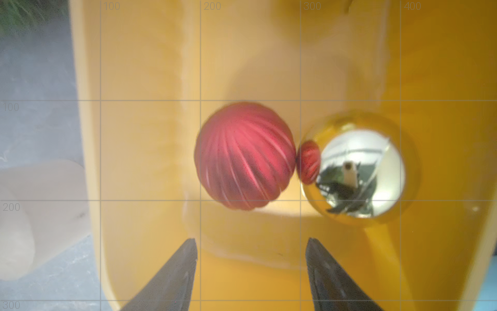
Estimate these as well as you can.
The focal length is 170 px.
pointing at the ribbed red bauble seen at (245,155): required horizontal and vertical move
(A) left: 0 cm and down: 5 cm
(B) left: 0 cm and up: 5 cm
(B) left: 0 cm and up: 5 cm
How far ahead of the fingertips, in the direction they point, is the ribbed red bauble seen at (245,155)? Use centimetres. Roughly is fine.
1 cm
